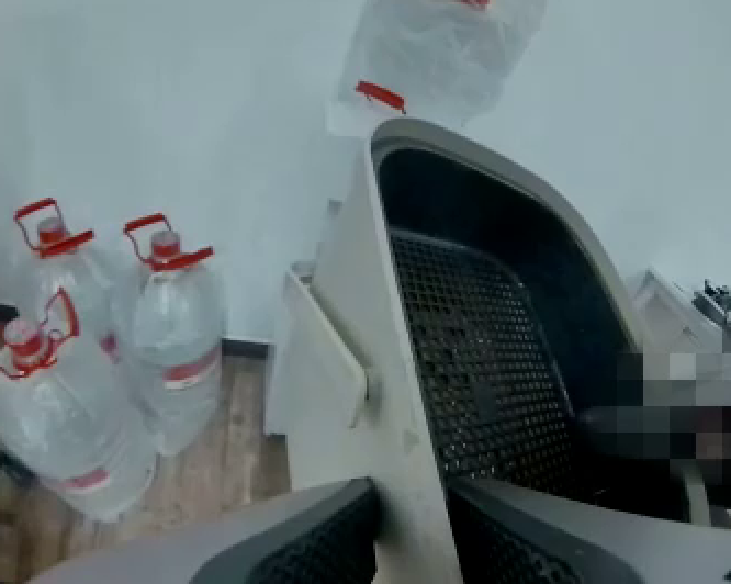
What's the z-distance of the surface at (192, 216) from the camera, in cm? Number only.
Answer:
72.5
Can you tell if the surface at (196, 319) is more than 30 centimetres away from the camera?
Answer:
Yes.
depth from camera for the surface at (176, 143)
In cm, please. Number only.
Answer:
62.2
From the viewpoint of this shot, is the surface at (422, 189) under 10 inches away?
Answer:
Yes.
